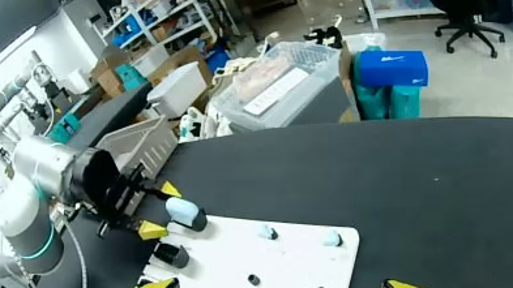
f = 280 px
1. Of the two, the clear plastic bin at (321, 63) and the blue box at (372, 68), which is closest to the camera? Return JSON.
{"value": "clear plastic bin"}
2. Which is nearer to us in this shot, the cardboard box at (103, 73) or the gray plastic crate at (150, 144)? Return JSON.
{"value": "gray plastic crate"}
